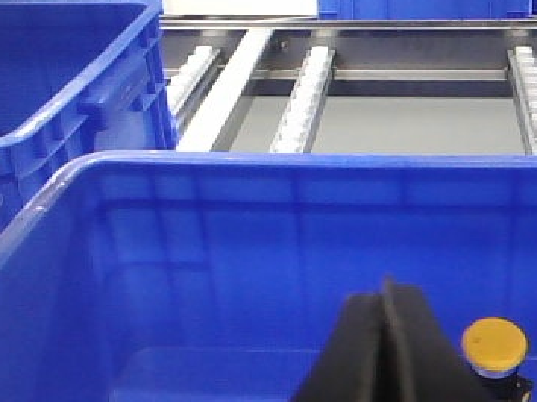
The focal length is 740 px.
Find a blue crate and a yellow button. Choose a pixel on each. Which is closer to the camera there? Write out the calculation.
Blue crate: at (44, 84), depth ~ 81.7 cm
Yellow button: at (492, 342), depth ~ 44.0 cm
Comparison: 44.0 < 81.7
Answer: yellow button
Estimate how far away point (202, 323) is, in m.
0.535
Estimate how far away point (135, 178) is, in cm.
48.0
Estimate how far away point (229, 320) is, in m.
0.532
